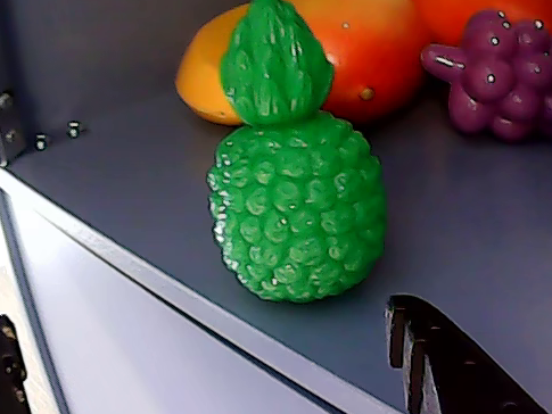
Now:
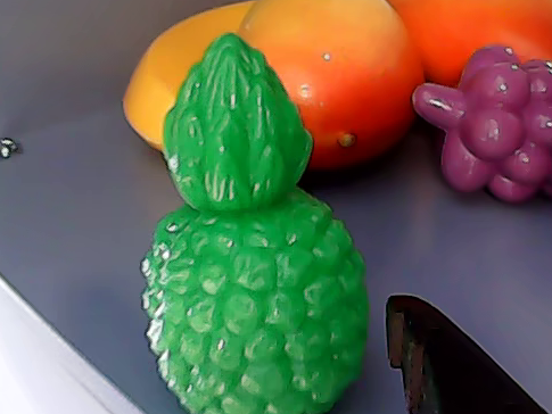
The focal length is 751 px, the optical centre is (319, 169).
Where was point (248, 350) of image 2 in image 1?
[293, 225]
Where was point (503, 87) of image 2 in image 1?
[495, 40]
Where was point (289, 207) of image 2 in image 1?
[318, 120]
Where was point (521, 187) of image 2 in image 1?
[518, 125]
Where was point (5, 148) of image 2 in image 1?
[73, 129]
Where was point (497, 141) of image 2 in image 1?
[493, 85]
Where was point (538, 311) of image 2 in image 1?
[532, 217]
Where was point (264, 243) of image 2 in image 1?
[301, 144]
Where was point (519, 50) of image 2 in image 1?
[511, 14]
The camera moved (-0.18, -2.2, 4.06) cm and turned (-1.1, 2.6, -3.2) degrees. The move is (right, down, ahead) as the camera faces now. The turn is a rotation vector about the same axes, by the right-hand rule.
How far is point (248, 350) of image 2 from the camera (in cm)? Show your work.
In image 1: (293, 225)
Lens distortion: small
With the camera's turn undone = (293, 225) rotated by (1.1, -2.6, 3.2) degrees = (256, 208)
Disparity in y = 208 - 350 = -142 px
Pixels from centre = 208 - 169 = 39 px
Depth = (focal length * move down - pixels from centre * move ahead) / disparity = (751 * (-2.2) - 39 * 4.06) / (-142) = (-1652.2 - 158.34) / (-142) = -1810.54 / (-142) = 12.8 cm
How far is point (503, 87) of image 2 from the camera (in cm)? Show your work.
In image 1: (495, 40)
Lens distortion: small
With the camera's turn undone = (495, 40) rotated by (1.1, -2.6, 3.2) degrees = (467, 35)
Disparity in y = 35 - 87 = -52 px
Pixels from centre = 35 - 169 = -134 px
Depth = (focal length * move down - pixels from centre * move ahead) / disparity = (751 * (-2.2) - (-134) * 4.06) / (-52) = (-1652.2 - (-544.04)) / (-52) = -1108.16 / (-52) = 21.3 cm
